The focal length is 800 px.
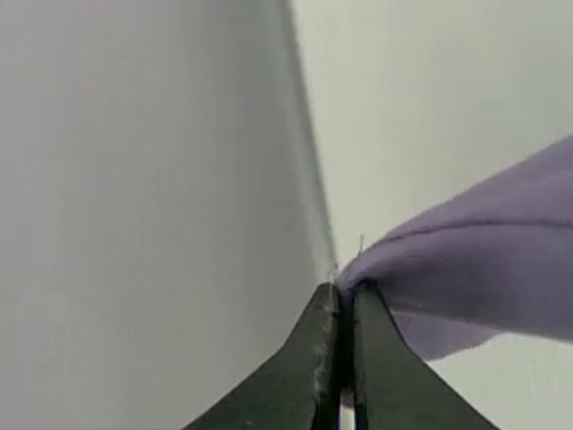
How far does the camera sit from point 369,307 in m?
0.127

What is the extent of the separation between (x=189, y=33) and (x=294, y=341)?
37.1 cm

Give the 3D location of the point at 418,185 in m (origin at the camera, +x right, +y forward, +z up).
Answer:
(0.064, 0.384, 0.014)

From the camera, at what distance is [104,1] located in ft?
1.385

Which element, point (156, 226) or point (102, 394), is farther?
point (156, 226)

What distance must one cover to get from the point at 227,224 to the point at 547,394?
7.89 inches

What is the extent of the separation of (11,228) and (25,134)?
0.148 ft

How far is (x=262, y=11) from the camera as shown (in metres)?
0.471

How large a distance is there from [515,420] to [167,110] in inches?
9.50

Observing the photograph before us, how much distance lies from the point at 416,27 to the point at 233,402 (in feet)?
1.027

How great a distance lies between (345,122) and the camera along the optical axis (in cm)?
41.3

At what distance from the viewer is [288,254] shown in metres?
0.480

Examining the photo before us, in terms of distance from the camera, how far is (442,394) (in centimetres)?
9.1

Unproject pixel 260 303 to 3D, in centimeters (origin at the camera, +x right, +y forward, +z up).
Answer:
(-1.4, 46.2, -5.1)

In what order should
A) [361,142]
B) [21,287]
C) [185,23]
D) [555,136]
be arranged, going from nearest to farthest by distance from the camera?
[555,136] < [21,287] < [361,142] < [185,23]

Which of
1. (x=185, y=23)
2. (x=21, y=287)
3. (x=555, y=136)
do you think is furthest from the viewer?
(x=185, y=23)

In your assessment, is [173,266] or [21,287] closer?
[21,287]

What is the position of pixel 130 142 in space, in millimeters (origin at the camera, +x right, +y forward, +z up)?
(-81, 421, 38)

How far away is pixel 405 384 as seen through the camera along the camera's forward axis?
9.4cm

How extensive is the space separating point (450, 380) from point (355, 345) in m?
0.284

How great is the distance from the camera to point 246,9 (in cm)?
47.7

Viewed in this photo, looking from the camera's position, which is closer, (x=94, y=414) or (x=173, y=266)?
(x=94, y=414)

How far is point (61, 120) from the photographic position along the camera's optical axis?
1.296 ft
